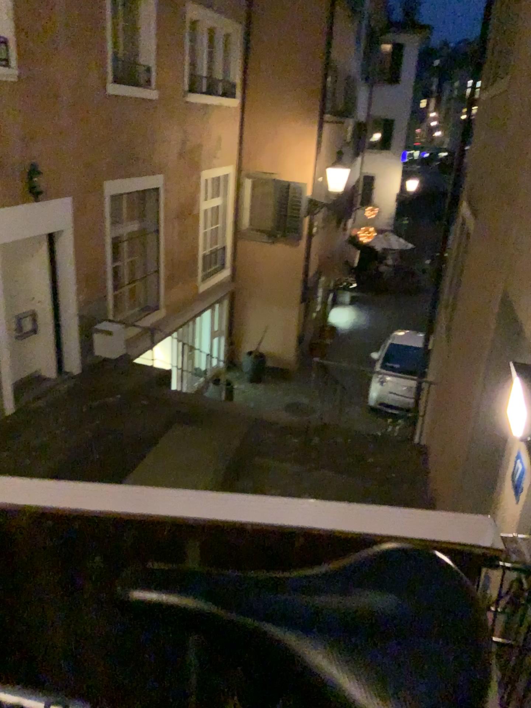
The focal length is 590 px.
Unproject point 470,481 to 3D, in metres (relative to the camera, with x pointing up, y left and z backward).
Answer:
(-0.90, -1.37, -3.92)

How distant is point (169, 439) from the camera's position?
16.2 feet

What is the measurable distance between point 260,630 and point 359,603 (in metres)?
0.08

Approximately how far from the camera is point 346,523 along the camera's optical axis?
0.70m

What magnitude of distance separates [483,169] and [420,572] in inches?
168

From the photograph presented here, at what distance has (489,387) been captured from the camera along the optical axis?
12.0 feet

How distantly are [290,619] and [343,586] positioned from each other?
2.3 inches

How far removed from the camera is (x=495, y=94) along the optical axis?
13.8ft

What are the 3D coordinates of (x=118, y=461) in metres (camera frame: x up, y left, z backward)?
(-0.89, 1.13, -4.55)

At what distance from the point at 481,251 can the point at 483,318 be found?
0.57m

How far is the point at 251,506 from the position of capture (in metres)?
0.72

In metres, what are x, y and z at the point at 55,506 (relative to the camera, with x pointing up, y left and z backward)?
(-0.19, 0.25, -0.71)

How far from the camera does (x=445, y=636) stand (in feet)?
1.27

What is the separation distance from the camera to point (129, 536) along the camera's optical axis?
0.71m

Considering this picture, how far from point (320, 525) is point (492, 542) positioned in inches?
8.3

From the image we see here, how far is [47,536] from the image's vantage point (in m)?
0.78

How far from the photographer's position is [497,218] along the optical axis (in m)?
3.69
